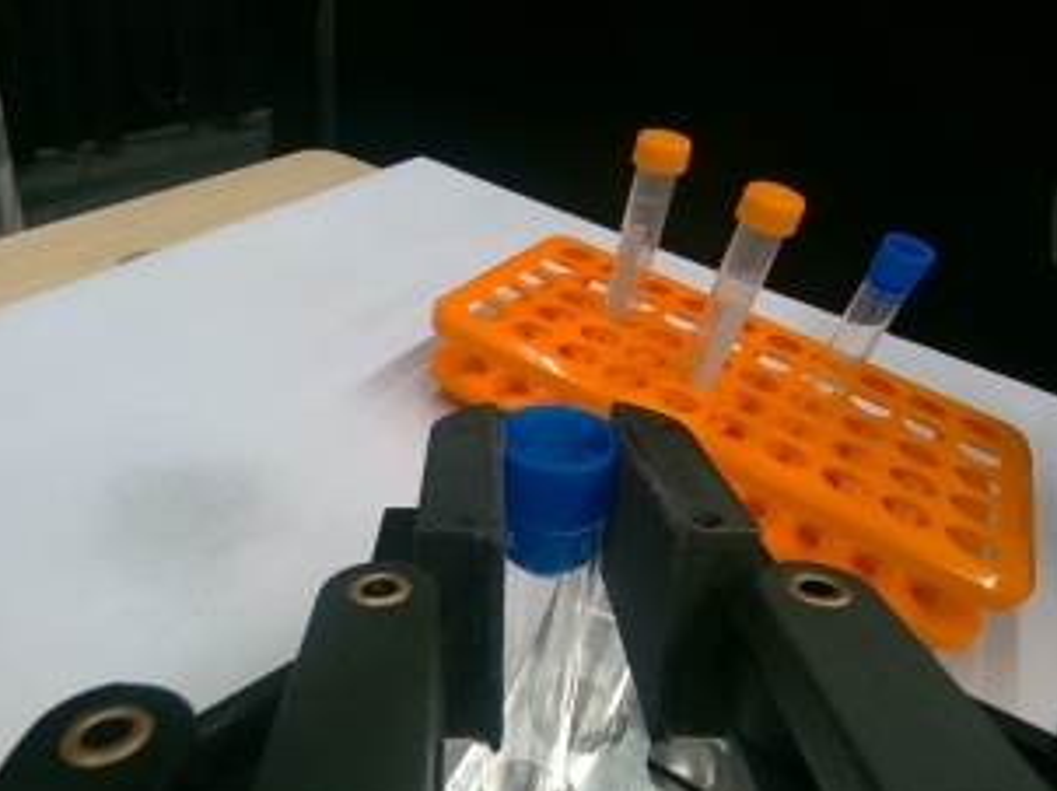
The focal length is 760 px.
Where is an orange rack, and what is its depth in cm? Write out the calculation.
Position in the image: (876, 481)
Endpoints: (477, 277), (1033, 568)
Span in pixels = √((1033 - 477)² + (568 - 277)²) = 628 px
True span ≈ 24.0 cm
Distance = focal length × true span / span in pixels = 760 × 24.0 / 628 = 29.0 cm
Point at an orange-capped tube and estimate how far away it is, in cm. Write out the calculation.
Position in the image: (659, 148)
Endpoints: (619, 321), (667, 131)
Span in pixels = √((667 - 619)² + (321 - 131)²) = 196 px
True span ≈ 8.1 cm
Distance = focal length × true span / span in pixels = 760 × 8.1 / 196 = 31.4 cm
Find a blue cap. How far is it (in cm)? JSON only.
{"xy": [558, 435], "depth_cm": 10.1}
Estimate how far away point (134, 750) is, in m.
0.054
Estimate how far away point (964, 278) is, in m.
1.046
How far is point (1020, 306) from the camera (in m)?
1.026
